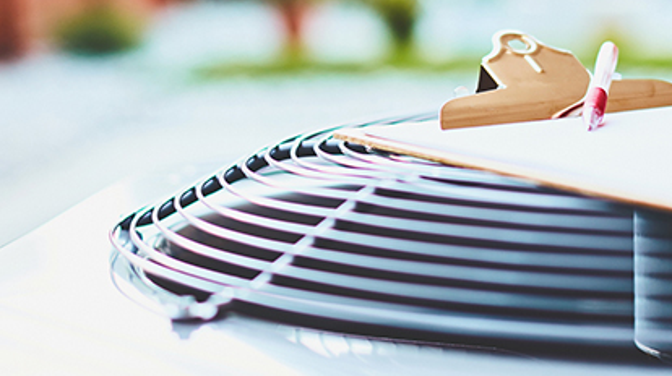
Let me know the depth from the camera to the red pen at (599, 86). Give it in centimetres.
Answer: The camera is 104.8cm from the red pen at (599, 86).
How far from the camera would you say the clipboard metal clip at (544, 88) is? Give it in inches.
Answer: The clipboard metal clip at (544, 88) sits about 42.0in away.
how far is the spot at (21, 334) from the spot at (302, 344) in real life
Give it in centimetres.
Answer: roughly 15.4cm
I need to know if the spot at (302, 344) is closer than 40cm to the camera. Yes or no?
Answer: No.
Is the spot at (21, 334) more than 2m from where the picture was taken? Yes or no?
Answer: No.
